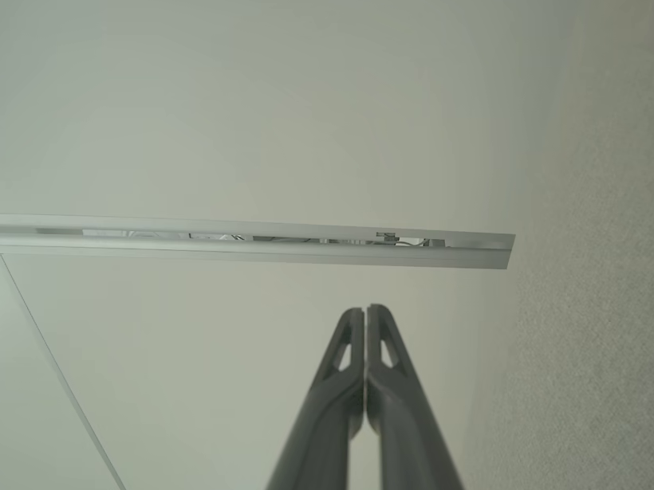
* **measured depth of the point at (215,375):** 90 centimeters
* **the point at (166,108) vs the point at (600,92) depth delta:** 43 centimeters
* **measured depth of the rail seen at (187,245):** 77 centimeters
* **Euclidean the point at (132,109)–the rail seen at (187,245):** 24 centimeters
